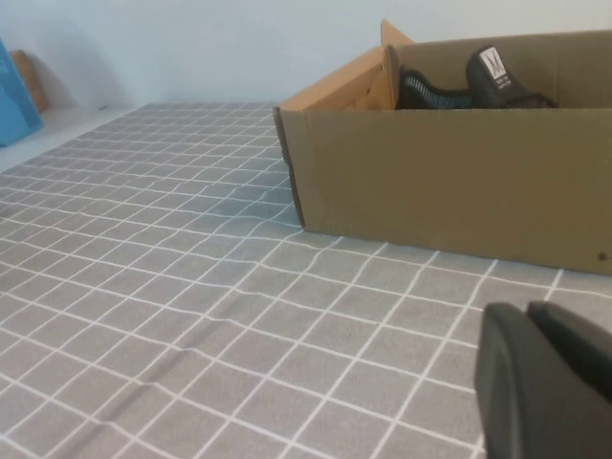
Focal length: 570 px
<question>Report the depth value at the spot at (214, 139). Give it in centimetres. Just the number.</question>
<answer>90.7</answer>
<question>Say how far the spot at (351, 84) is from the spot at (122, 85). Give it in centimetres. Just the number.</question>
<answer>81.9</answer>
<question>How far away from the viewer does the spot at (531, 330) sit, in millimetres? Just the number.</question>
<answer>93</answer>
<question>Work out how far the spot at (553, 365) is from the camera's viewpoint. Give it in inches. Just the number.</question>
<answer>3.0</answer>
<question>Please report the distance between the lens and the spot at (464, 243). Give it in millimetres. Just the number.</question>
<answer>468</answer>
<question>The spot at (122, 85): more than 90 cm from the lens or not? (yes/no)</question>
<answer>yes</answer>
